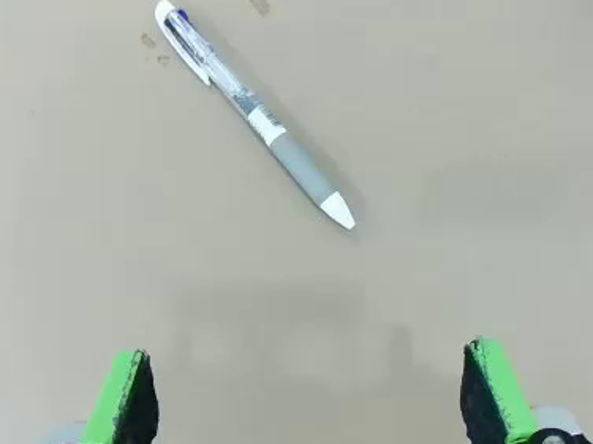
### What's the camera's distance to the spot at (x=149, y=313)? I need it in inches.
9.8

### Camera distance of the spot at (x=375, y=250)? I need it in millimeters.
240

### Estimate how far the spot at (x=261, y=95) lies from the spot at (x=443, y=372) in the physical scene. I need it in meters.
0.145

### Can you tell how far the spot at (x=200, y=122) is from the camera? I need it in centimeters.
25.6

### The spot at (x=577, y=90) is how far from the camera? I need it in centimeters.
23.5

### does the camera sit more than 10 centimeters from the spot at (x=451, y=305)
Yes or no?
yes

